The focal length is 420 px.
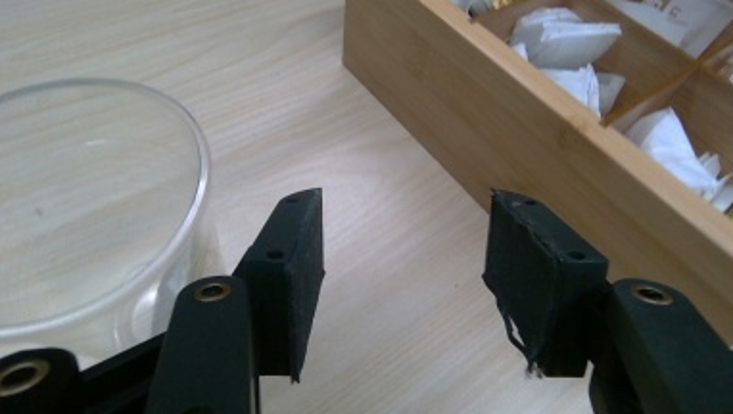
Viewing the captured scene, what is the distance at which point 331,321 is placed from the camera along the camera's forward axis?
18.0cm

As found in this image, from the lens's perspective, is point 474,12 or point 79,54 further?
point 79,54

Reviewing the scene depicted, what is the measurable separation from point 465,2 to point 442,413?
18.2cm

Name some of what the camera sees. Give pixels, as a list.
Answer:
- clear glass [81,204]

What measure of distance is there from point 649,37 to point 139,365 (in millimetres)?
229

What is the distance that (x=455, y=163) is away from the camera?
219mm

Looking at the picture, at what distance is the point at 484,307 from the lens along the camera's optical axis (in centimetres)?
18.8

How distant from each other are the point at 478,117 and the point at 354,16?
0.099m

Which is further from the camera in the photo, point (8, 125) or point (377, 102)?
point (377, 102)

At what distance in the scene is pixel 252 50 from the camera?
27.1 centimetres

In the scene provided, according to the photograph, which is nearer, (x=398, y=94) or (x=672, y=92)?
(x=672, y=92)

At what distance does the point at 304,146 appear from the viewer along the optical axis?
0.755 ft

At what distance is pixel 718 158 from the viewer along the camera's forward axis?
0.184m

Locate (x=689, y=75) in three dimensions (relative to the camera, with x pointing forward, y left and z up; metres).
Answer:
(0.179, -0.143, 0.058)

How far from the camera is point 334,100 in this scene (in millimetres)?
251

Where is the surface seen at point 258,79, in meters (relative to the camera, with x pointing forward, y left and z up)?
(0.257, 0.067, 0.079)

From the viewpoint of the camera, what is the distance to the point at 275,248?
3.09 inches
